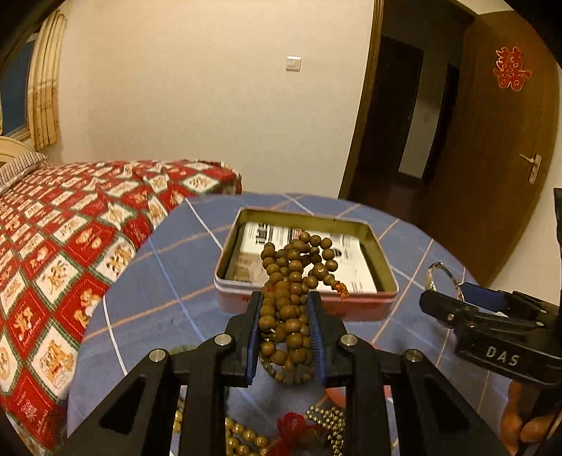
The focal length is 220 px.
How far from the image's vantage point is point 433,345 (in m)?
0.190

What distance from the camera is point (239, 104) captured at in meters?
1.241

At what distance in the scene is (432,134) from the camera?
7.856ft

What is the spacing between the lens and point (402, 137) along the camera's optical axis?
254.0 centimetres

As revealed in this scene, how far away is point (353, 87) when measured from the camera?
1.093 metres

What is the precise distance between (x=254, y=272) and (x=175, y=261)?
0.107 m

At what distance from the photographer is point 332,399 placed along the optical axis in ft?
0.484

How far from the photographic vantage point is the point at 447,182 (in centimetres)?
127.7

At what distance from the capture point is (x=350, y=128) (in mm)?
1239

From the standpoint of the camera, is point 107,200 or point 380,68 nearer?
point 107,200

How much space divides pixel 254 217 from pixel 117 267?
22.7 centimetres

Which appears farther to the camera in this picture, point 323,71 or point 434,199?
point 434,199

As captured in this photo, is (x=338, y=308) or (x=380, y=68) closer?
(x=338, y=308)

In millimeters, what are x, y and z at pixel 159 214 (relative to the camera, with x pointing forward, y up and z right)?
(360, 27, -223)

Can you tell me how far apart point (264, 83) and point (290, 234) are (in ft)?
4.040

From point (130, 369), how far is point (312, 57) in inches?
59.46

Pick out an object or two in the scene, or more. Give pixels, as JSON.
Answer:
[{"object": "open pink tin", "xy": [306, 213]}]

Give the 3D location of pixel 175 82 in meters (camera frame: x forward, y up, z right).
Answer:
(1.164, 1.043, -0.739)
